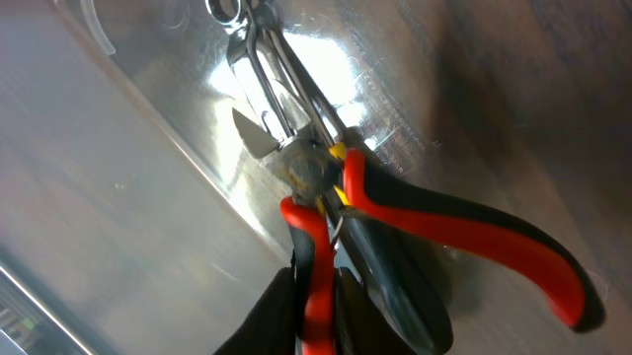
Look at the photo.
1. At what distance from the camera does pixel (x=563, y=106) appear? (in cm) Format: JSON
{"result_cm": 9.8}
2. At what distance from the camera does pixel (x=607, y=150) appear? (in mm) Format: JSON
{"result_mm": 98}
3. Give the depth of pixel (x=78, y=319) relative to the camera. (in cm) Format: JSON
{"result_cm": 32.9}
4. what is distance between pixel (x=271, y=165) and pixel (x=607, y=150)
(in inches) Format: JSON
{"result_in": 4.8}
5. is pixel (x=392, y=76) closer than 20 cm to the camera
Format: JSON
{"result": true}
